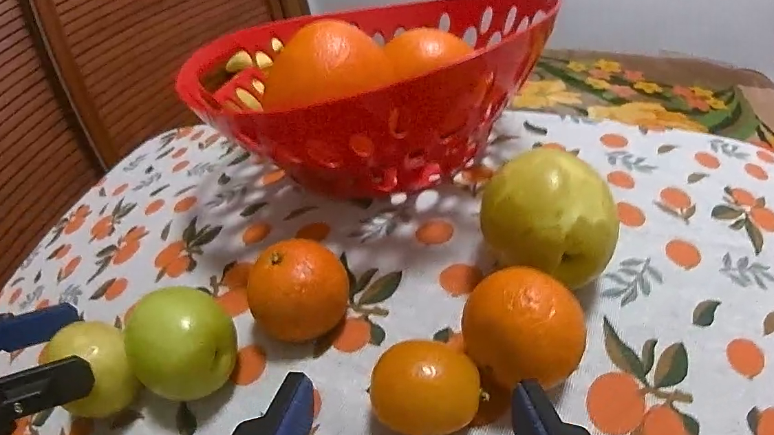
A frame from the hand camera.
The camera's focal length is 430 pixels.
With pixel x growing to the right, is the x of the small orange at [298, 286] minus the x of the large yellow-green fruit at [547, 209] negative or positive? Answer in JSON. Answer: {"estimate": "negative"}
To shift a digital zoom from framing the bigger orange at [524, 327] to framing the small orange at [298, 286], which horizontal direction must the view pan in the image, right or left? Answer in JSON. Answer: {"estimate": "left"}
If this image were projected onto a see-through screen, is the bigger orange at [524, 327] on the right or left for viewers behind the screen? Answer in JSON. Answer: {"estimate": "left"}
